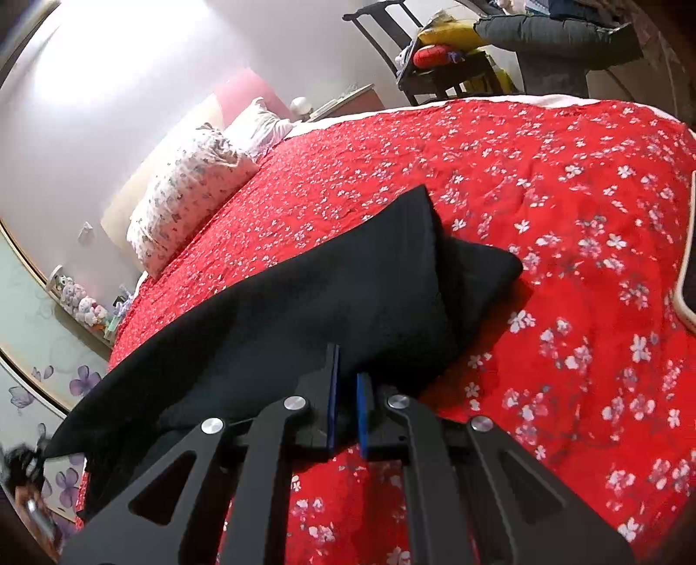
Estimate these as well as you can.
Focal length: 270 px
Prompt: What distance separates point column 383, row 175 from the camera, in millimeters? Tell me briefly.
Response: In this image, the depth of point column 383, row 175 is roughly 305 mm.

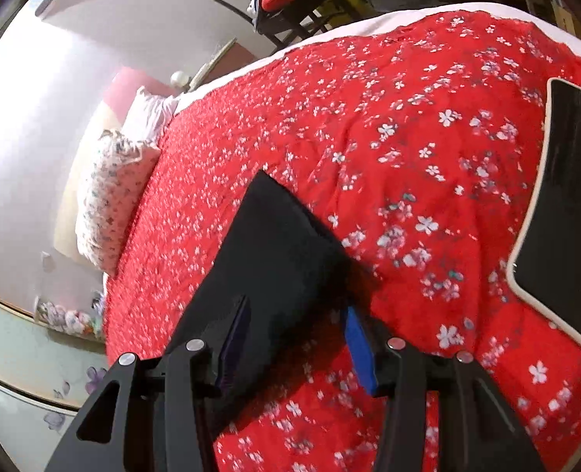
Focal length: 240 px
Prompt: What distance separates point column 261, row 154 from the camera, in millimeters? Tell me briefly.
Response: In this image, the depth of point column 261, row 154 is roughly 280 mm.

